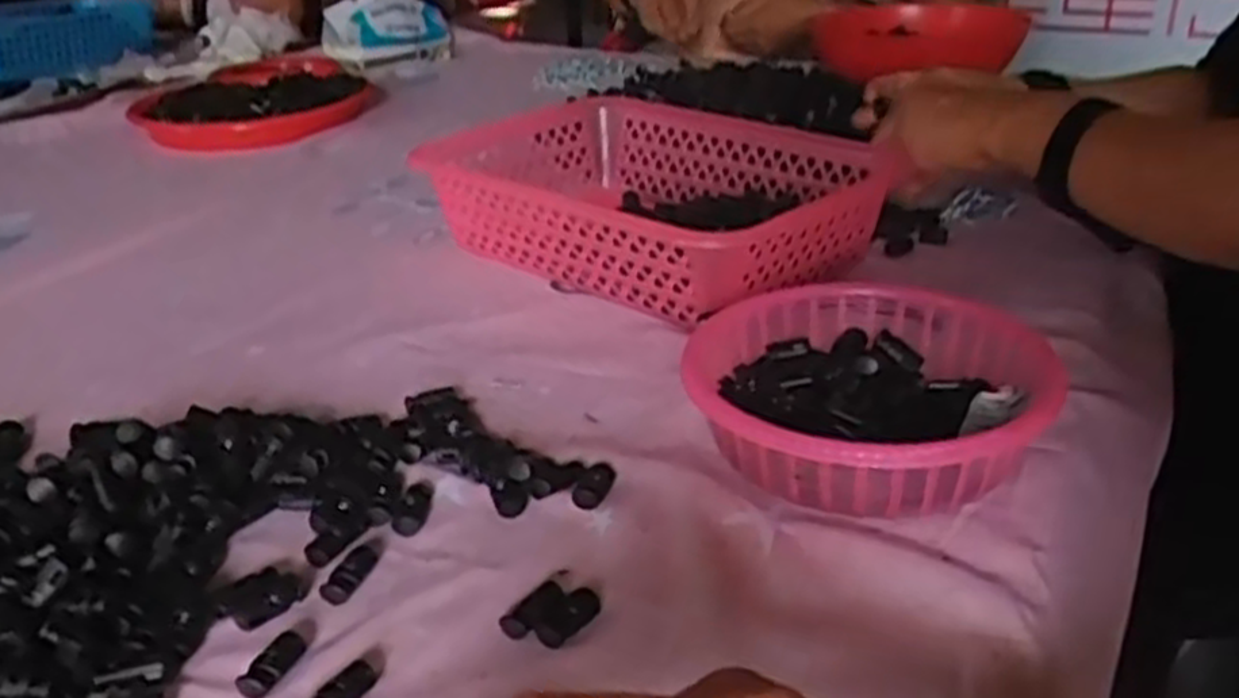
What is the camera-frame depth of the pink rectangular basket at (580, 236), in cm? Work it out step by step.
Edge pixels: (410, 160), (870, 245)
Real size across the view ≈ 33.1 cm
Size in pixels = √((870 − 410)² + (245 − 160)²) = 468 px
Focal length ≈ 1050 px
Distance from the camera = focal length × real size ÷ size in pixels = 1050 × 33.1 ÷ 468 = 74.3 cm
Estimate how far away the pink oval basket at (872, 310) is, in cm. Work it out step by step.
Edge pixels: (681, 365), (1065, 402)
Real size across the view ≈ 18.9 cm
Size in pixels = √((1065 − 681)² + (402 − 365)²) = 386 px
Distance from the camera = focal length × real size ÷ size in pixels = 1050 × 18.9 ÷ 386 = 51.4 cm
